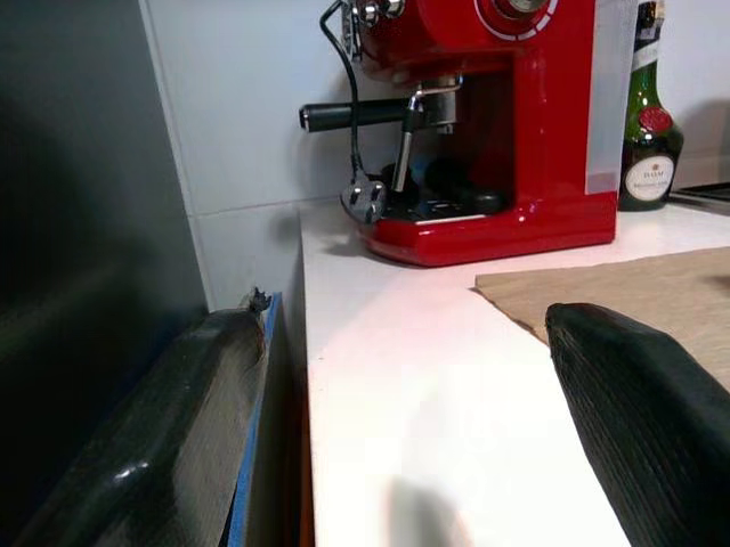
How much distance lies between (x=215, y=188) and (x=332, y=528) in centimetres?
51.7

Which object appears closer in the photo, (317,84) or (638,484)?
(638,484)

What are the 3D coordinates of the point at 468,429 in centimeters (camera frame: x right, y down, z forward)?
(4.3, 6.7, 19.9)

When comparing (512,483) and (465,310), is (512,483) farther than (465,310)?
No

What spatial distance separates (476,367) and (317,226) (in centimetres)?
41.0

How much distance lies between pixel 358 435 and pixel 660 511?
0.491ft

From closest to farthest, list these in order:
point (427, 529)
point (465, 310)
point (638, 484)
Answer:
point (638, 484) → point (427, 529) → point (465, 310)

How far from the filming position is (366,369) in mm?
257

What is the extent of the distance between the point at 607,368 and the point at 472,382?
0.163 meters

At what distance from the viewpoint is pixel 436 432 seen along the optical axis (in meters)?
0.199

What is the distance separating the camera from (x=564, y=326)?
0.094 meters

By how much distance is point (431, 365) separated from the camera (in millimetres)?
256

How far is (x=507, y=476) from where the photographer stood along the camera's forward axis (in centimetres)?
17.1

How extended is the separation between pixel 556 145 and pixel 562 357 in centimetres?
36.6

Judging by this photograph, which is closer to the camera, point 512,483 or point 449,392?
point 512,483

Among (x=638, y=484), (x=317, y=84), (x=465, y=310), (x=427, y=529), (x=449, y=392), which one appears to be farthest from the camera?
(x=317, y=84)

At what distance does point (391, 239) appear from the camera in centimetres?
44.2

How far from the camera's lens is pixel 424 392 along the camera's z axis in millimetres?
230

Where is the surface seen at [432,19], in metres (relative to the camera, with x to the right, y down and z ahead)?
(0.050, -0.201, 0.363)

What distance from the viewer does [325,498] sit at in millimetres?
169

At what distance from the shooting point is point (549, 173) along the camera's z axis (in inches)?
16.52

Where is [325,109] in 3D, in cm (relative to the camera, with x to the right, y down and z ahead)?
(-4.4, -16.4, 46.2)

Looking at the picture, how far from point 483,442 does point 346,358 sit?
0.344ft
